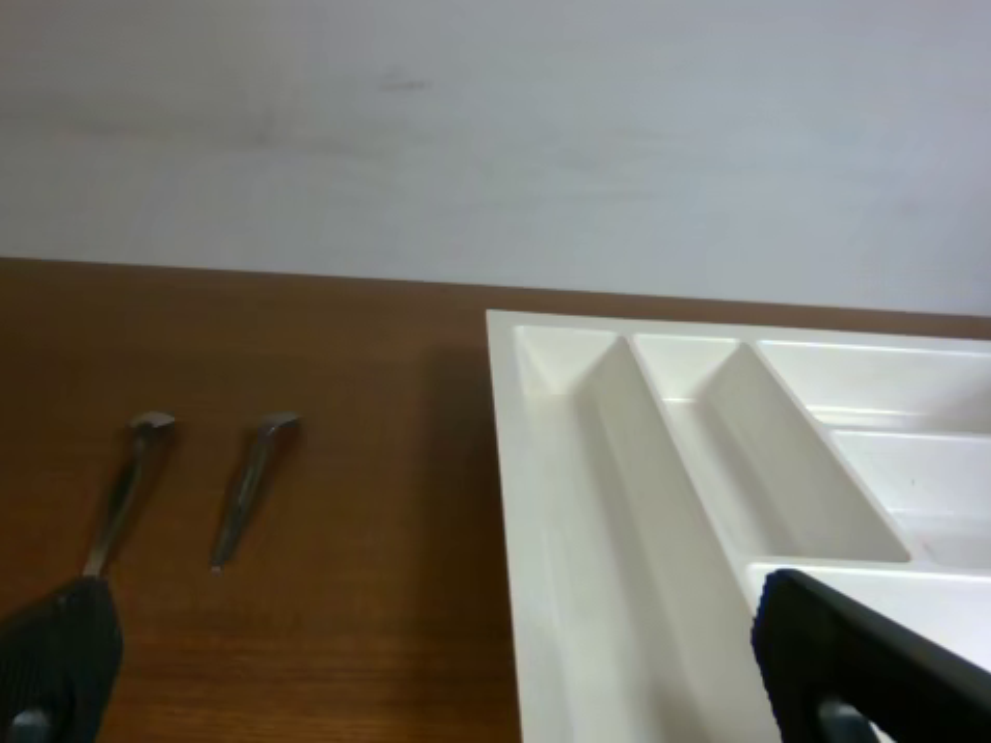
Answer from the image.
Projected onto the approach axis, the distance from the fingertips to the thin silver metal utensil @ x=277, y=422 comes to 29.1 cm.
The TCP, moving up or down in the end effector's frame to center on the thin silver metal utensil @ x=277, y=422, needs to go 14.1 cm down.
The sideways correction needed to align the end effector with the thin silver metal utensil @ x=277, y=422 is 10.3 cm to the left.
